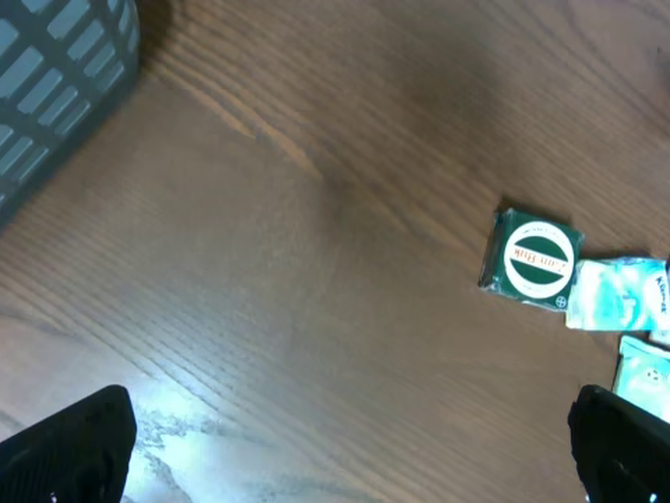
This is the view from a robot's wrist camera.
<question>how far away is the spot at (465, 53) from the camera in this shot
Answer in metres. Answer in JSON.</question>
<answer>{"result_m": 0.36}</answer>
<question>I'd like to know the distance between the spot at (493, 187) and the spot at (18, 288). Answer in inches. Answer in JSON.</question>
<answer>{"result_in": 14}</answer>
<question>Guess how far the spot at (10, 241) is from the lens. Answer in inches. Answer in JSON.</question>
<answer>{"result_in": 12}</answer>
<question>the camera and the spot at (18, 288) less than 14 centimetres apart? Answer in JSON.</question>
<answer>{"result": false}</answer>
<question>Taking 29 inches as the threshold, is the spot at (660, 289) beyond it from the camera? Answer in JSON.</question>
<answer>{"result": false}</answer>
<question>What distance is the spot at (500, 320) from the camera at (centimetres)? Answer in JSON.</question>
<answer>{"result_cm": 35}</answer>
